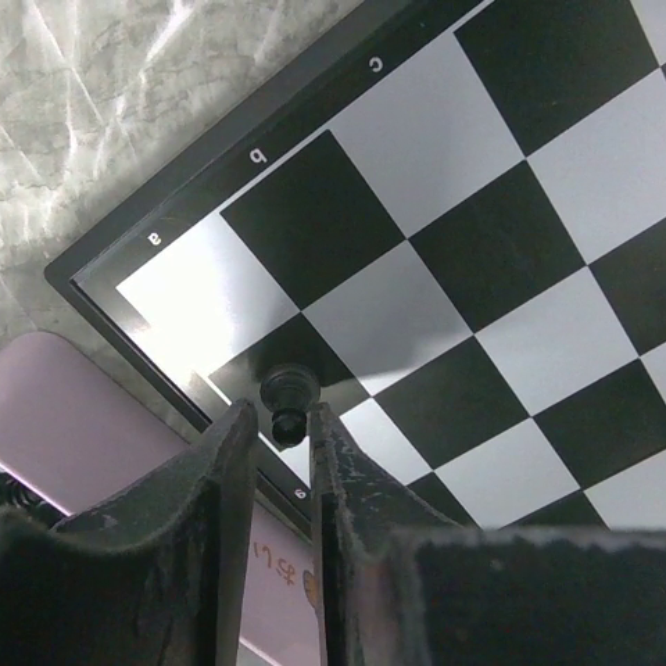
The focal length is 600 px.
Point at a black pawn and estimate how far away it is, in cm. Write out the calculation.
Pixel: (290, 389)
Edge pixels: (270, 410), (318, 395)
Size in the image = √((318 − 270)² + (410 − 395)²) = 50 px
Real size ≈ 1.3 cm
Depth = focal length × real size ÷ size in the image = 600 × 1.3 ÷ 50 = 15.6 cm
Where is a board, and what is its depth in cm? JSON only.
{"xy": [532, 215], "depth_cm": 14.0}
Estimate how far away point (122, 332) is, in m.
0.155
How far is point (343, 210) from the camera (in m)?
0.139
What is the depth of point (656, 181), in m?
0.136
